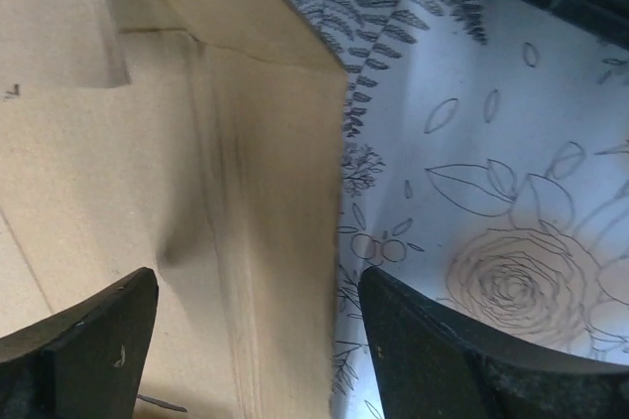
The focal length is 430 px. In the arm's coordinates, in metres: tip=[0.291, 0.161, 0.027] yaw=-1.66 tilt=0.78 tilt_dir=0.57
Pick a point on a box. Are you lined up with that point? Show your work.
Box: at (64, 156)
Where the gripper would land, going straight down: (274, 264)
Offset right in the picture ≈ -0.069 m
Offset up in the picture ≈ 0.040 m
Picture right, in the arm's axes = (cos(yaw), sin(yaw)) = (cos(-1.66), sin(-1.66)) = (-0.089, -0.996)
Picture up, in the arm's axes = (-sin(yaw), cos(yaw)) = (0.996, -0.089)
Move = offset right × picture right + offset up × picture up = -0.069 × (-0.089, -0.996) + 0.040 × (0.996, -0.089) = (0.046, 0.065) m
New position = tip + move = (0.291, 0.161) + (0.046, 0.065) = (0.337, 0.226) m
Distance to move = √(0.046² + 0.065²) = 0.080 m
Lined up (within 0.02 m)? 0.080 ≥ 0.02, so no
